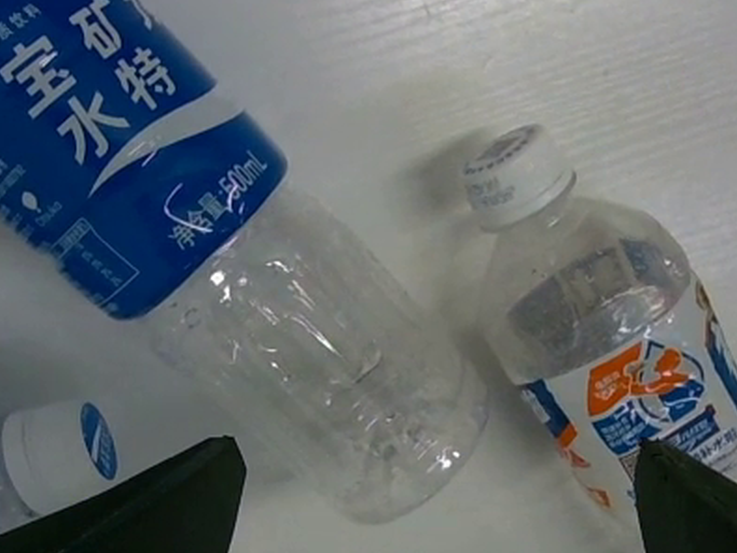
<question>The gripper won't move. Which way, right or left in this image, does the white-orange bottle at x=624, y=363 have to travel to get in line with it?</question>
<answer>left</answer>
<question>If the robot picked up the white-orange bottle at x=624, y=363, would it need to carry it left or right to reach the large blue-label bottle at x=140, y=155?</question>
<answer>left</answer>
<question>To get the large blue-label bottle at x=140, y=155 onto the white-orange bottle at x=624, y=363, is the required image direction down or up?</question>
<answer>down</answer>
